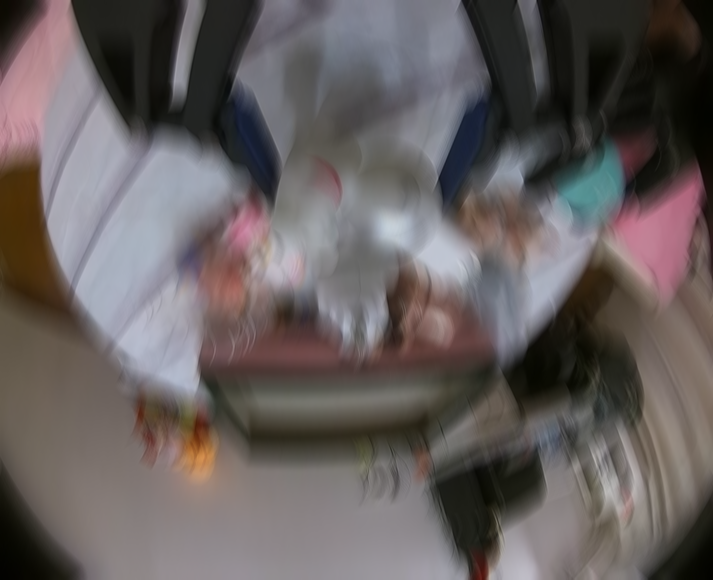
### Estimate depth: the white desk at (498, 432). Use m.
Around 0.972 m.

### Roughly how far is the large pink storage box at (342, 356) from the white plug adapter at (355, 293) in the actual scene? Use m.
roughly 0.067 m

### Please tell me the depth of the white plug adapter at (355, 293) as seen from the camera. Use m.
About 0.168 m from the camera.

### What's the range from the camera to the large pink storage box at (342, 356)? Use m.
The camera is 0.208 m from the large pink storage box at (342, 356).

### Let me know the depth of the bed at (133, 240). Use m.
0.144 m, roughly.

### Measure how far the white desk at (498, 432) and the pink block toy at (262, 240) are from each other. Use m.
My estimate is 1.284 m.

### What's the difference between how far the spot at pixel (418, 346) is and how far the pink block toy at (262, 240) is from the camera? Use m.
0.079 m farther.

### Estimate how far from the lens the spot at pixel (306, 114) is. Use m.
I'd estimate 0.124 m.

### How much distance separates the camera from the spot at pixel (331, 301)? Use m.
The spot at pixel (331, 301) sits about 0.170 m away.

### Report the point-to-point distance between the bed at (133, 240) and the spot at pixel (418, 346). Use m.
Best guess: 0.243 m.

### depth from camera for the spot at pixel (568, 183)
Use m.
0.120 m.

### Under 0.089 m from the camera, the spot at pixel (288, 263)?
no

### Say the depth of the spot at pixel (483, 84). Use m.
It's about 0.121 m away.

